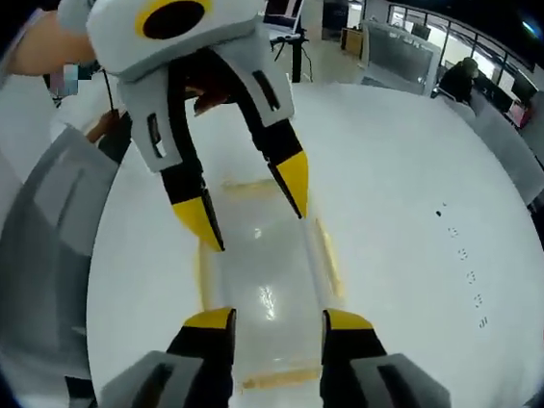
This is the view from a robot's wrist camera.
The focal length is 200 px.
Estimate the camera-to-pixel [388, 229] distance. roughly 9.8 inches
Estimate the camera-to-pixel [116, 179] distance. roughly 13.1 inches
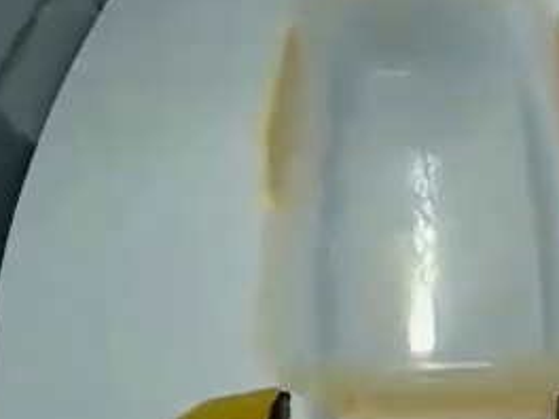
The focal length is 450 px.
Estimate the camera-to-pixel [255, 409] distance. roughly 4.0 inches
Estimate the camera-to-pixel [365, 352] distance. roughly 7.4 inches
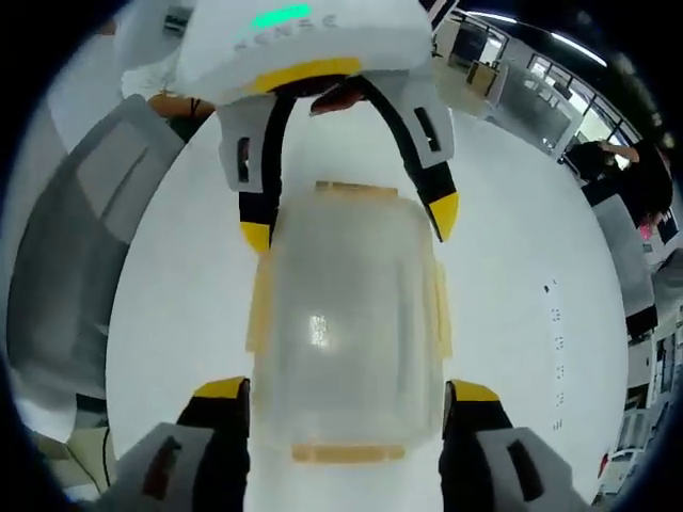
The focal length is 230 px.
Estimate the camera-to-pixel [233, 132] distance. roughly 3.6 inches
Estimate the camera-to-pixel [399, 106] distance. roughly 3.3 inches
